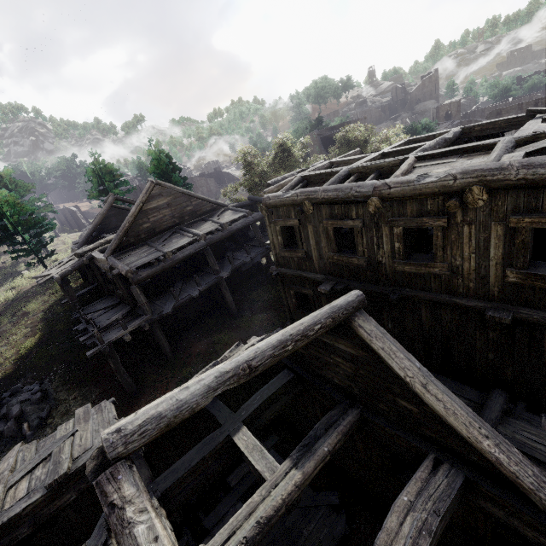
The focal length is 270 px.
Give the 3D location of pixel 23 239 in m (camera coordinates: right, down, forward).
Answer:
(-23.17, -3.13, 25.34)

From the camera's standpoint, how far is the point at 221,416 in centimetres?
728

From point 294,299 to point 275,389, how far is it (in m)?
4.31

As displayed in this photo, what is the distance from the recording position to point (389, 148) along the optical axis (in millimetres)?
10844

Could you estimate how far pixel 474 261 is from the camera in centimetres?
595

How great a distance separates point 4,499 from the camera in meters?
6.78

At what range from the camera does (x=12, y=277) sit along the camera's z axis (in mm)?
29891

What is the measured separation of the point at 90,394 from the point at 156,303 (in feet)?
19.2

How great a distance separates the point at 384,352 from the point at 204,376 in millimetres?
3445

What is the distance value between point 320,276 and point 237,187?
17.5 meters

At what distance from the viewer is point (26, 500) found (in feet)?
21.6

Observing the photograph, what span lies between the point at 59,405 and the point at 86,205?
81633 millimetres

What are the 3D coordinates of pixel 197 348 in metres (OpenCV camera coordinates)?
(-4.48, 4.48, 16.20)

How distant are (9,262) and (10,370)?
2695 cm

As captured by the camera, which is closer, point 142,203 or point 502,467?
point 502,467

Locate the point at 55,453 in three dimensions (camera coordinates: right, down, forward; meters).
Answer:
(-6.10, 5.07, 7.68)

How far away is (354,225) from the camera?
25.2 ft

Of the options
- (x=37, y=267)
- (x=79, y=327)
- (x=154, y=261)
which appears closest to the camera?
(x=154, y=261)

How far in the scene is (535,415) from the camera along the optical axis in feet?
19.5

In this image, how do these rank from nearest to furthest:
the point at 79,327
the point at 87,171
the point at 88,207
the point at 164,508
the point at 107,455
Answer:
the point at 107,455, the point at 164,508, the point at 79,327, the point at 87,171, the point at 88,207

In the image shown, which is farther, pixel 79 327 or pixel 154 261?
pixel 79 327

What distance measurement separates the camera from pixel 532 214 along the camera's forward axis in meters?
4.88
